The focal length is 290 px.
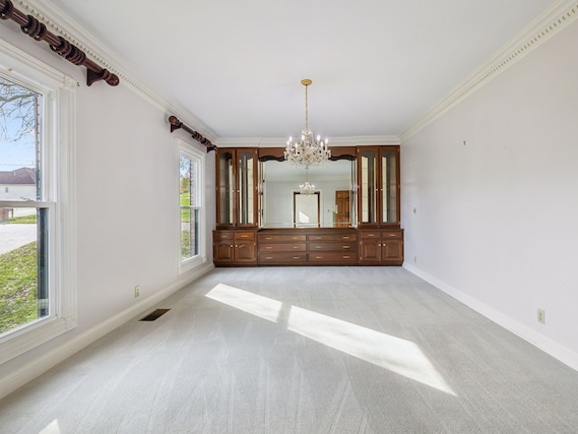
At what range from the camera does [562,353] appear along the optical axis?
2.05 m

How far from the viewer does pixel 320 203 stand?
29.9 ft

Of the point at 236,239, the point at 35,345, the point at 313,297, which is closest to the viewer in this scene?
the point at 35,345

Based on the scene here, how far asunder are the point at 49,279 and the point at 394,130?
5.30m

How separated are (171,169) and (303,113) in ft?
6.79

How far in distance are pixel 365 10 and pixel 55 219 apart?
9.20ft

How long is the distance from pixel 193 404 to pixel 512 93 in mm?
3565

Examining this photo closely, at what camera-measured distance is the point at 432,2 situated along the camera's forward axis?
200 cm

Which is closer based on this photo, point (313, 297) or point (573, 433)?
point (573, 433)

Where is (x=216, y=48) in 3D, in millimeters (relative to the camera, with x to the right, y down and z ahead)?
(-644, -1524, 2620)

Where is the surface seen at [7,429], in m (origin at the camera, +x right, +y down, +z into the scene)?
(-1.46, 1.11, 1.56)

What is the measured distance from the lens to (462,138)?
3422mm

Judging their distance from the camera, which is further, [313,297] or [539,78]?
[313,297]

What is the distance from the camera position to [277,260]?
19.4 feet

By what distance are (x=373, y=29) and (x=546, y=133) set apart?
63.6 inches

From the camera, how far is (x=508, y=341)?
2.39 m

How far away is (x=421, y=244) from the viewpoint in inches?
190

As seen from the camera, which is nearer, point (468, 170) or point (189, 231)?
point (468, 170)

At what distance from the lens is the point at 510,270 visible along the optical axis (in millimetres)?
2608

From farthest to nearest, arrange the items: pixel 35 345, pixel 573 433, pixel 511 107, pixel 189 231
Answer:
pixel 189 231 > pixel 511 107 > pixel 35 345 > pixel 573 433

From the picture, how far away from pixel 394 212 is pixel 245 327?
4145 millimetres

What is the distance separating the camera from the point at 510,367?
200 cm

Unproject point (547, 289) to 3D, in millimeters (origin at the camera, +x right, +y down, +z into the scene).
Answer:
(2079, 581, 2203)
